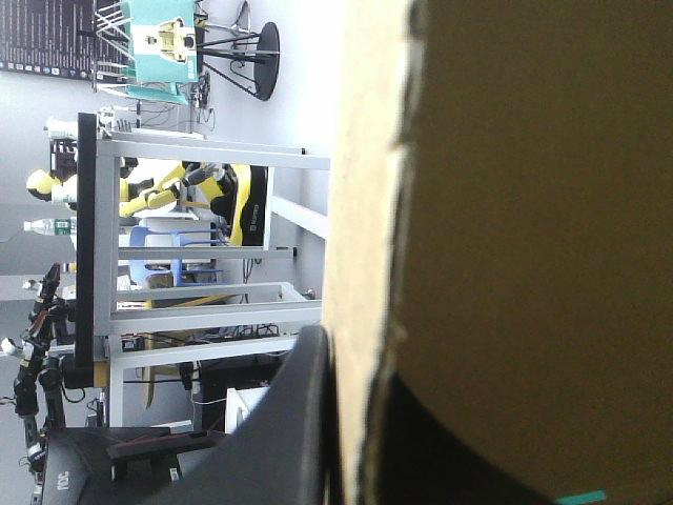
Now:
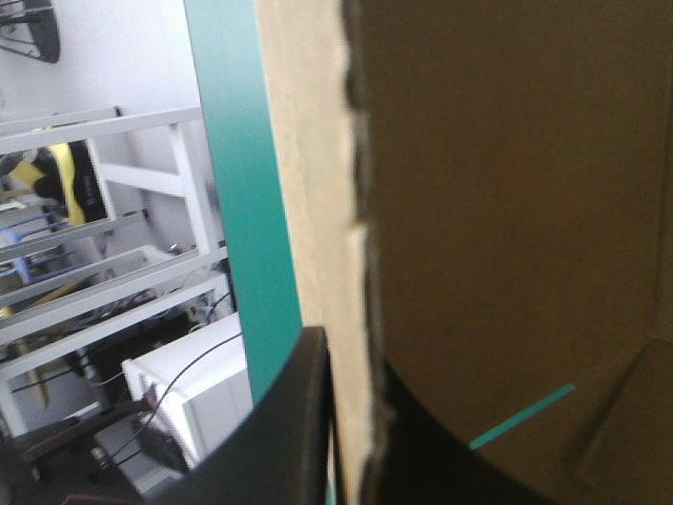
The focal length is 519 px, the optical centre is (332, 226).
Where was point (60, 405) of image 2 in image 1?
[159, 411]
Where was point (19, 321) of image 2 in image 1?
[155, 316]
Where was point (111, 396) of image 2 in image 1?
[206, 420]
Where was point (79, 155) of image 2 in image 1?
[257, 182]
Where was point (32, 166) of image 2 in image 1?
[216, 184]
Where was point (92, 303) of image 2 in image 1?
[221, 320]
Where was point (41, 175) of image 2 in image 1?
[221, 194]
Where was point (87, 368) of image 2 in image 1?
[195, 383]
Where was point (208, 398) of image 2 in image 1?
hidden
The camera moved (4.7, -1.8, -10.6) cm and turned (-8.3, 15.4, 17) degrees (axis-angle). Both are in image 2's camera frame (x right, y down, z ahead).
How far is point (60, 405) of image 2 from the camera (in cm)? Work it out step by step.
Same point in image 1: (159, 411)
Lens distortion: small
With the camera's turn undone = (159, 411) rotated by (8.3, -15.4, -17) degrees = (59, 413)
Disparity in y = 413 − 405 = 8 px, too small to triangulate
Depth by eye ≈ 253.9 cm
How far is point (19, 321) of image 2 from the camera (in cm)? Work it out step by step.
Same point in image 1: (155, 316)
Lens distortion: small
With the camera's turn undone = (155, 316) rotated by (8.3, -15.4, -17) degrees = (16, 322)
Disparity in x = 16 − 19 = -3 px, too small to triangulate
Depth by eye ≈ 145.4 cm
